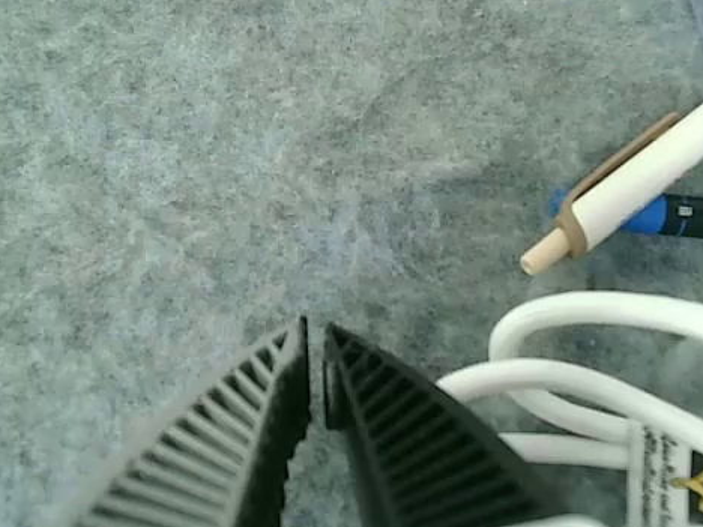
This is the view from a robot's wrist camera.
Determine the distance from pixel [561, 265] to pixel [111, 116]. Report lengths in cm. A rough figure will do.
Around 13 centimeters.
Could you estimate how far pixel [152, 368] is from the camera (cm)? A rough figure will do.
Around 17 centimeters.
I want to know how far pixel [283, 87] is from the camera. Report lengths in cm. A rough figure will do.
Around 19 centimeters.
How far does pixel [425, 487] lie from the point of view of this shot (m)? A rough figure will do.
Around 0.09 meters.
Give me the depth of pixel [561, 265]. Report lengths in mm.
Around 168 millimeters.
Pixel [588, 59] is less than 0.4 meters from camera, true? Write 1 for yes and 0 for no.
1
